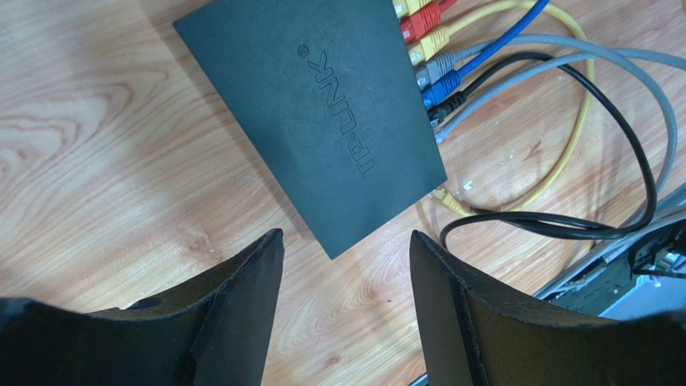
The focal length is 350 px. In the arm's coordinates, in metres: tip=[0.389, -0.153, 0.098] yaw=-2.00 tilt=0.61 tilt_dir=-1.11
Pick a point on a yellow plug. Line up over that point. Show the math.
Yellow plug: pixel (422, 50)
Going straight down, the gripper lands at: (303, 189)
Error right in the picture ~ 0.079 m
Error up in the picture ~ 0.076 m
Picture right, in the arm's axes = (cos(yaw), sin(yaw)) = (cos(-2.00), sin(-2.00)) = (-0.416, -0.909)
Picture up, in the arm's axes = (-sin(yaw), cos(yaw)) = (0.909, -0.416)
Move = error right * picture right + error up * picture up = 0.079 * (-0.416, -0.909) + 0.076 * (0.909, -0.416) = (0.036, -0.103) m
New position = tip + move = (0.389, -0.153) + (0.036, -0.103) = (0.425, -0.256) m
Length of the move = sqrt(0.036**2 + (-0.103)**2) = 0.109 m
Lined up before the move (within 0.02 m)? 0.109 >= 0.02, so no
